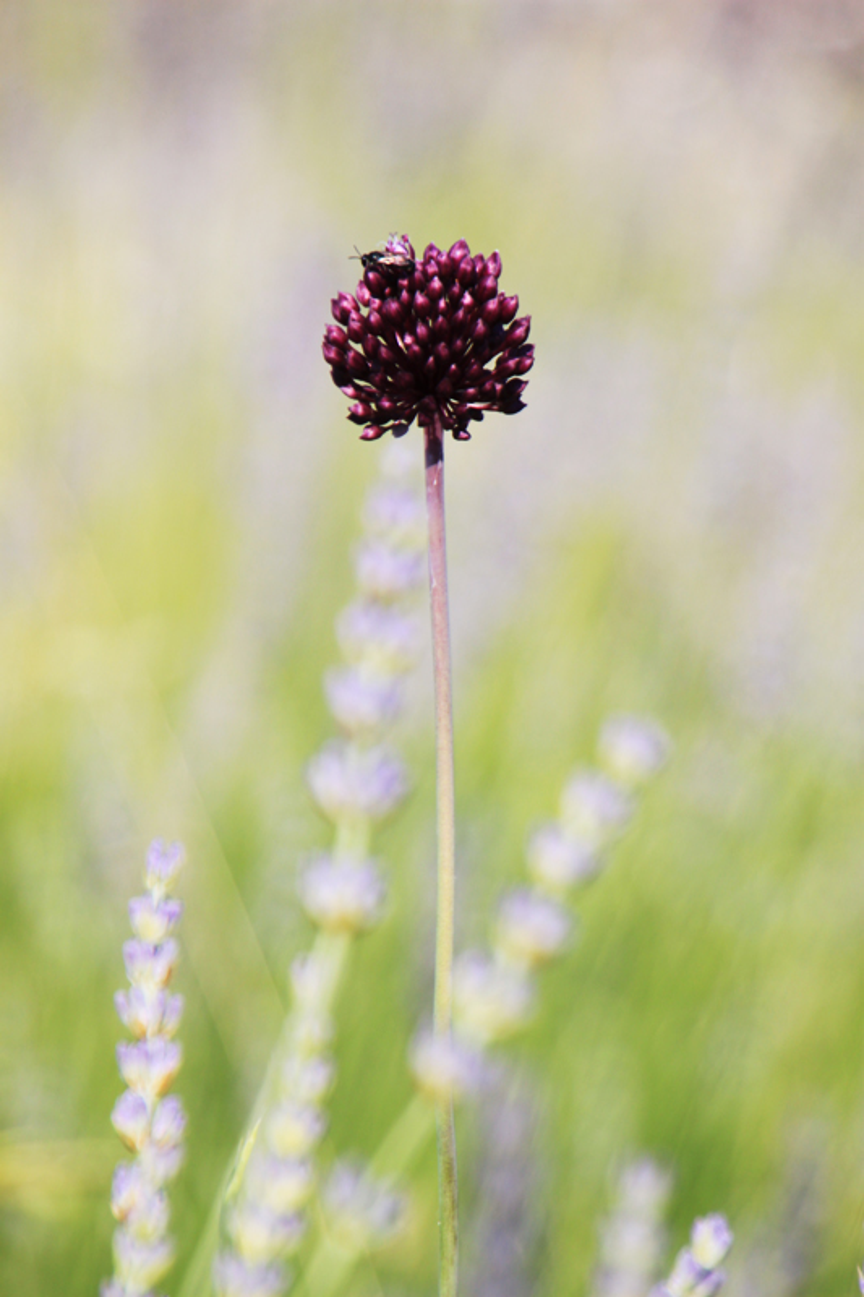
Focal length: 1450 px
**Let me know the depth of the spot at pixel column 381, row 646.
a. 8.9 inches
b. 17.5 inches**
a.

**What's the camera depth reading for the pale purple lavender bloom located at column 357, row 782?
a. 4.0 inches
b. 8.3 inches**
b.

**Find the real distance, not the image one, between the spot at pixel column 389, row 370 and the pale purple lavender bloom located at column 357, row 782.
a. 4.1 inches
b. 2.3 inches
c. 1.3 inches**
b.

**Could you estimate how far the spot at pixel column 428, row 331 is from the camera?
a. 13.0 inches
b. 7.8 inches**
b.

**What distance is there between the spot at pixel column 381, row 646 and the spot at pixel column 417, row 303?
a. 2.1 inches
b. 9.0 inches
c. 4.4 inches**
a.

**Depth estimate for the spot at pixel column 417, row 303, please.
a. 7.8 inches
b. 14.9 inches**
a.

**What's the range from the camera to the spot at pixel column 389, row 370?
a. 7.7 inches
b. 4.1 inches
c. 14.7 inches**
a.

